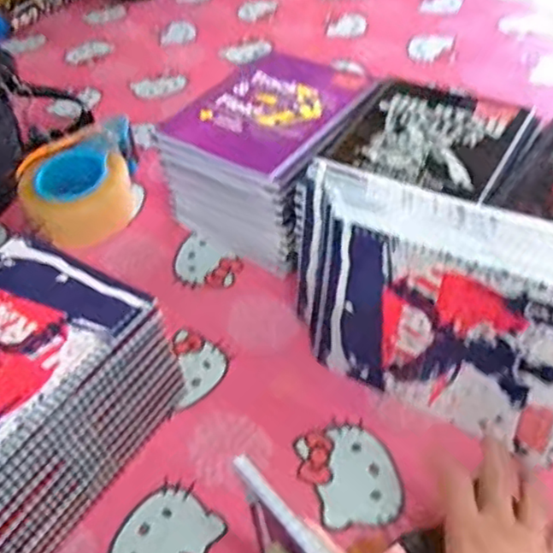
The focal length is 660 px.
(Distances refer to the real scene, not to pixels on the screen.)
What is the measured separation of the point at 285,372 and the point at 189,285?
0.144 metres

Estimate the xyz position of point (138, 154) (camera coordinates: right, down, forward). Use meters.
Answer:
(-0.173, -0.154, 0.814)

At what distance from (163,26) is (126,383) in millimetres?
803

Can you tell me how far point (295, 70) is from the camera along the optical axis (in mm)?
710

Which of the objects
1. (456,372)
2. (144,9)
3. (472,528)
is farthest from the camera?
(144,9)

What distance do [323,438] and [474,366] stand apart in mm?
130

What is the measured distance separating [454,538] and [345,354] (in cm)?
20.7

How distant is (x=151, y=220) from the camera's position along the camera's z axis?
2.400 ft

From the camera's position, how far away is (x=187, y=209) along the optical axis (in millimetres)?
695

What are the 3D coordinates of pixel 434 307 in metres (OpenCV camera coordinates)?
(0.117, 0.023, 0.496)

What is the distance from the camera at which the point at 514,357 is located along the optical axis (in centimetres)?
48.4

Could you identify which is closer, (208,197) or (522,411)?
(522,411)

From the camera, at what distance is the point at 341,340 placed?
56.1 cm

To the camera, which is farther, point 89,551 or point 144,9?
point 144,9

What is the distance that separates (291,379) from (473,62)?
23.05 inches

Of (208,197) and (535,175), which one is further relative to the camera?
(208,197)

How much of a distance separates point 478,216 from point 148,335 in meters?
0.258

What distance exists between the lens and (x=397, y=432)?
0.535 metres

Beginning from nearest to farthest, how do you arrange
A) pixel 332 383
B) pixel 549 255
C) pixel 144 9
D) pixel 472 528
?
pixel 472 528 → pixel 549 255 → pixel 332 383 → pixel 144 9

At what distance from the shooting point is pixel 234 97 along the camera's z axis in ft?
2.236

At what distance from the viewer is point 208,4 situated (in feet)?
3.758

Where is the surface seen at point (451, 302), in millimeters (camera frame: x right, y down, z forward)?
(128, 19, 489)

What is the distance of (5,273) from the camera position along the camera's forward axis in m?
0.503
